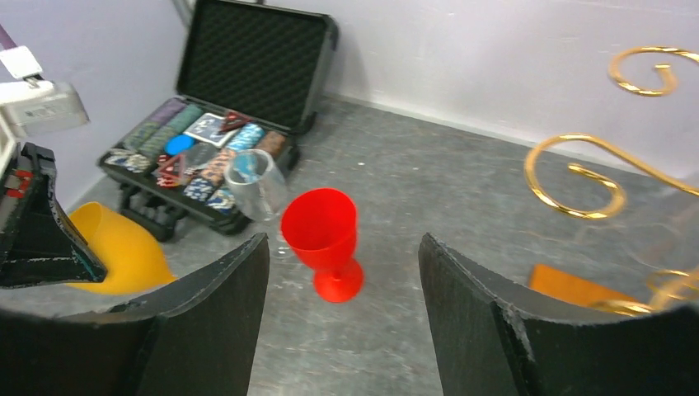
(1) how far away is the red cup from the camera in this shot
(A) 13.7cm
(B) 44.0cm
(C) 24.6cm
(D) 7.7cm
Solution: (B) 44.0cm
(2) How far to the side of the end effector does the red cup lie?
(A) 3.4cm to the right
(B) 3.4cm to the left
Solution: (B) 3.4cm to the left
